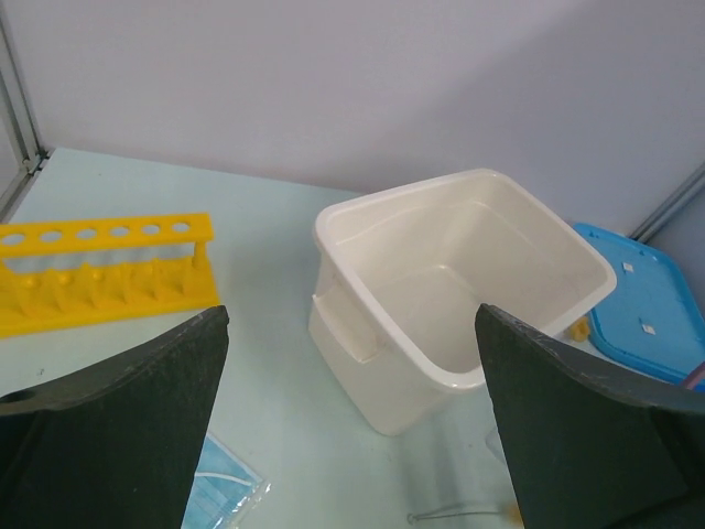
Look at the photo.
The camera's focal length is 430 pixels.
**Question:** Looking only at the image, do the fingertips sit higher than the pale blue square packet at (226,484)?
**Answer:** Yes.

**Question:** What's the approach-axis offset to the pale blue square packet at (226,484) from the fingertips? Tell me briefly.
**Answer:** Around 0.8 inches forward.

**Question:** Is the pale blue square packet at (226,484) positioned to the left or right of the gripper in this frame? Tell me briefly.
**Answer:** Going by the photo, left.

